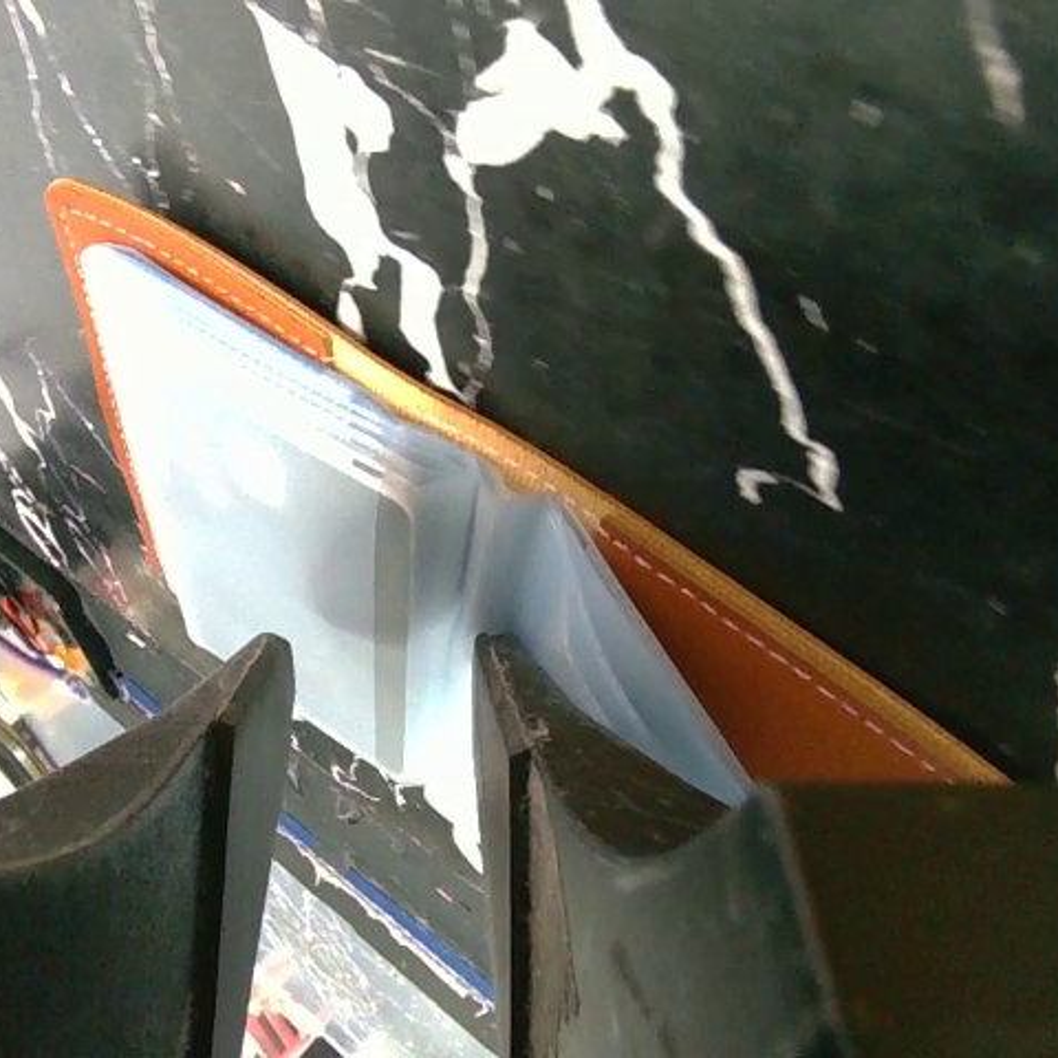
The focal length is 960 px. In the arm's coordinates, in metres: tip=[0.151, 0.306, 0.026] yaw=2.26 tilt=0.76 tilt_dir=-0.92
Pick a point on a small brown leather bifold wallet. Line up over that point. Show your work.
Small brown leather bifold wallet: pixel (364, 527)
Spot straight below the gripper: (403, 629)
Gap right in the picture ≈ -0.008 m
Gap up in the picture ≈ 0.017 m
Picture right, in the arm's axes = (cos(yaw), sin(yaw)) = (cos(2.26), sin(2.26)) = (-0.636, 0.772)
Picture up, in the arm's axes = (-sin(yaw), cos(yaw)) = (-0.772, -0.636)
Move = gap right * picture right + gap up * picture up = -0.008 * (-0.636, 0.772) + 0.017 * (-0.772, -0.636) = (-0.008, -0.017) m
Goal = tip + move = (0.151, 0.306) + (-0.008, -0.017) = (0.143, 0.289) m
Length of the move = sqrt((-0.008)^2 + (-0.017)^2) = 0.019 m
Lined up before moving (within 0.02 m)? 0.019 < 0.02, so yes
